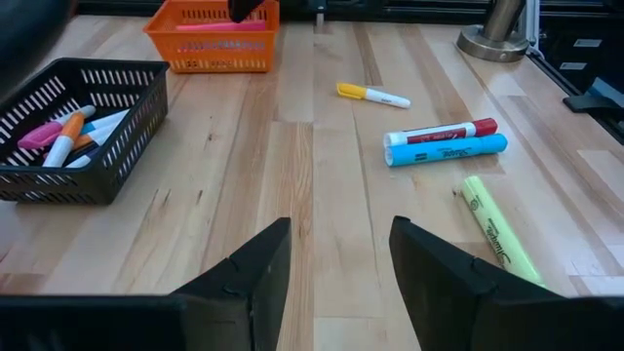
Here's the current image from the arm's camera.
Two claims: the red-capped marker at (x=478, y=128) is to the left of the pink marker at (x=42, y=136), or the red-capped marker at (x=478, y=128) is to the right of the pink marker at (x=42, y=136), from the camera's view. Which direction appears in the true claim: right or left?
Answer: right
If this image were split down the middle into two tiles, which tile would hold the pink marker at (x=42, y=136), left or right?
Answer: left
